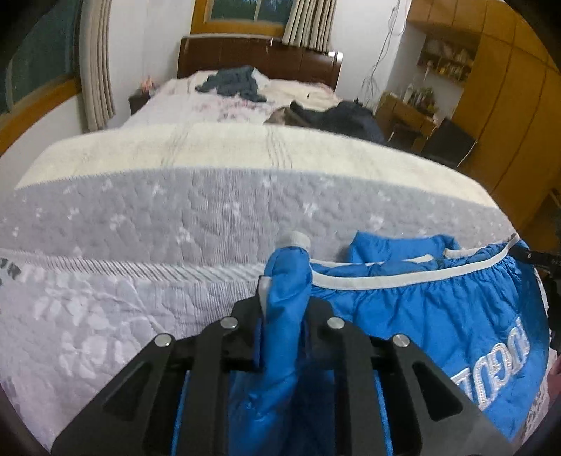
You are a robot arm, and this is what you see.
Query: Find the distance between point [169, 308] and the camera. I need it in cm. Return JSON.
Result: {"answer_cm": 12.9}
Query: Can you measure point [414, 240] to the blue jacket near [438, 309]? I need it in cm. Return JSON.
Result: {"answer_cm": 8.7}
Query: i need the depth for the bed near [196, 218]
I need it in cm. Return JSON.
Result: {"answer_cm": 18.6}
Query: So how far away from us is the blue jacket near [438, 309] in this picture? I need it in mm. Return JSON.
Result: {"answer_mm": 128}
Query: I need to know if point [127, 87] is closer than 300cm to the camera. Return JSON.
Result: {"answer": true}
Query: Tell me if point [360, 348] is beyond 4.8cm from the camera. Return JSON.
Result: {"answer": true}
